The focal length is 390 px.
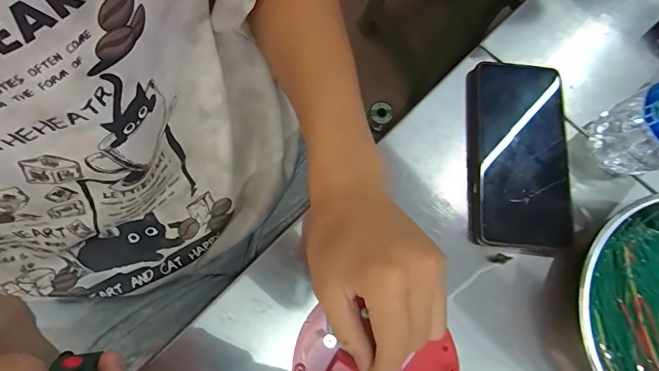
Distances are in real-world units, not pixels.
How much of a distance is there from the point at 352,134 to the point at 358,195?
5.4 cm

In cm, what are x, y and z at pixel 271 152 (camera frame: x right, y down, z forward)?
(-6.0, -3.4, 40.2)

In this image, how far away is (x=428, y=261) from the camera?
0.22m

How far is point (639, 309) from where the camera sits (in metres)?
0.30

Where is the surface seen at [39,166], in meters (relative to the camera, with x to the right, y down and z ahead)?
(-0.182, -0.012, 0.242)

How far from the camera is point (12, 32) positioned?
169mm

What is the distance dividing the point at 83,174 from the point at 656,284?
1.439 ft

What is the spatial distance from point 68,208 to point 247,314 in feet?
0.87

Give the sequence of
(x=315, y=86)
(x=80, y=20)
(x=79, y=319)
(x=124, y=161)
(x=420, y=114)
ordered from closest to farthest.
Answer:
(x=80, y=20), (x=124, y=161), (x=315, y=86), (x=420, y=114), (x=79, y=319)

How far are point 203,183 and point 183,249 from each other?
69 mm

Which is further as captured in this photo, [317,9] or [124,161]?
[317,9]

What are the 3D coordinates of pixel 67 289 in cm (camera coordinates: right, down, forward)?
(-25.1, 9.9, 36.8)

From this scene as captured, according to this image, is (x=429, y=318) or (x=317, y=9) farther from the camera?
(x=317, y=9)

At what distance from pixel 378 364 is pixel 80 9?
0.805 ft

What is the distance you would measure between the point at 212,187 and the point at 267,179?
6.2 centimetres

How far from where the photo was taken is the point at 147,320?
1.335 feet

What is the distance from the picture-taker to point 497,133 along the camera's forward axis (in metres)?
0.34

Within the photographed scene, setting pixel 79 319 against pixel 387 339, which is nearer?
pixel 387 339

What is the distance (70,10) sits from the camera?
0.589 feet

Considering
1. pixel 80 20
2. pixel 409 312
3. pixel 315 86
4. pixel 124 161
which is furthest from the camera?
pixel 315 86

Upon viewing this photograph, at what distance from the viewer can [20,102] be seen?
0.20 meters

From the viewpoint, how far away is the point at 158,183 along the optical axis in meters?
0.32

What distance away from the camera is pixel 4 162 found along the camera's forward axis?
0.23 metres
